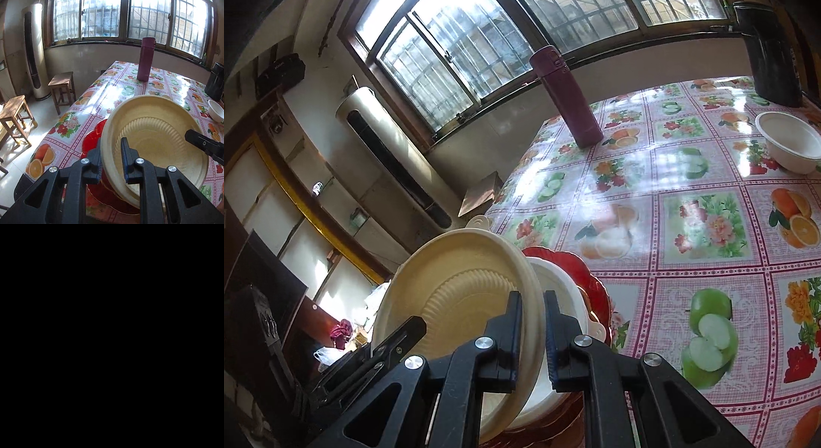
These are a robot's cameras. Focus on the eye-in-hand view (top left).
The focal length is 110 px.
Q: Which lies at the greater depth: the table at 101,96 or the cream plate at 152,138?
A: The table.
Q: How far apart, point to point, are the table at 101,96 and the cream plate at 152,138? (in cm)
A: About 25.3 cm.
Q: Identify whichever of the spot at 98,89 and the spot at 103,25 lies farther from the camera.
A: The spot at 103,25.
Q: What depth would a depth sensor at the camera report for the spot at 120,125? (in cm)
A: About 12.5 cm.
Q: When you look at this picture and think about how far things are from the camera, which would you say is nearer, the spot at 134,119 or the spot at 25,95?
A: The spot at 134,119.
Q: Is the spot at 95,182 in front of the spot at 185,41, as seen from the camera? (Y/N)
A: Y.
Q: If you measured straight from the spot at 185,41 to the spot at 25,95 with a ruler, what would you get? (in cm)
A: About 284.2 cm.
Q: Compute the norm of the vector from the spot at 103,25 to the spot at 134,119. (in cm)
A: About 165.4 cm.
